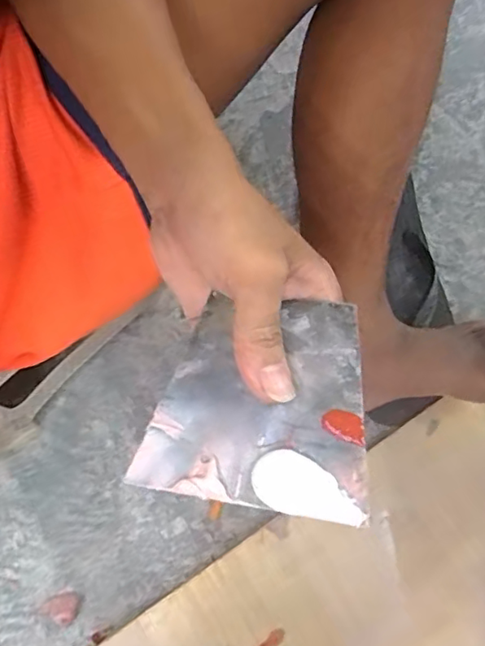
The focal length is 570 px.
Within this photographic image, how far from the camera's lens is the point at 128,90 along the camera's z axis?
0.29m

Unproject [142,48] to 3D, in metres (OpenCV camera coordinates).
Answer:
(-0.054, -0.150, 0.302)

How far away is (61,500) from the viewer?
597 millimetres

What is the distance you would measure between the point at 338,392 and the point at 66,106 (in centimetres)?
26.3

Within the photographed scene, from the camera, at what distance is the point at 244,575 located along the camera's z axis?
0.52 meters

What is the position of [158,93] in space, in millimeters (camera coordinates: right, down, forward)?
(-44, -121, 292)

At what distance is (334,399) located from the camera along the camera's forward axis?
260 millimetres

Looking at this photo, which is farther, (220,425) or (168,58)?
(168,58)

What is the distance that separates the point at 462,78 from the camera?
25.94 inches

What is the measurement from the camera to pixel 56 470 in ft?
1.99

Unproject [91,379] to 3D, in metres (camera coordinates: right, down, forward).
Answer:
(-0.160, 0.058, 0.630)

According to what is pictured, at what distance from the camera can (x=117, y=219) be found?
0.42 m

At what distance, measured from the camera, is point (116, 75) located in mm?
298

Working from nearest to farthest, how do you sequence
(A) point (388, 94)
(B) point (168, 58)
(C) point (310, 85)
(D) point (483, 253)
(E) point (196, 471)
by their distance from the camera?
1. (E) point (196, 471)
2. (B) point (168, 58)
3. (A) point (388, 94)
4. (C) point (310, 85)
5. (D) point (483, 253)

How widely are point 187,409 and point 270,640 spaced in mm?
329

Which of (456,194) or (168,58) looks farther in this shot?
(456,194)

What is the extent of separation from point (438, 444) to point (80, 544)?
0.36 m

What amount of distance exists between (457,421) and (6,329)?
392mm

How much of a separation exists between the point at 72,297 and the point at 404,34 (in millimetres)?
310

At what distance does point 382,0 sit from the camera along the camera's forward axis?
377 millimetres

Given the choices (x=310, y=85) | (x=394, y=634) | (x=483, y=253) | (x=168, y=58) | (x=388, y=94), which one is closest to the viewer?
(x=168, y=58)

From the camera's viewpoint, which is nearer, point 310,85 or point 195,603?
point 310,85

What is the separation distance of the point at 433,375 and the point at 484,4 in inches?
19.87
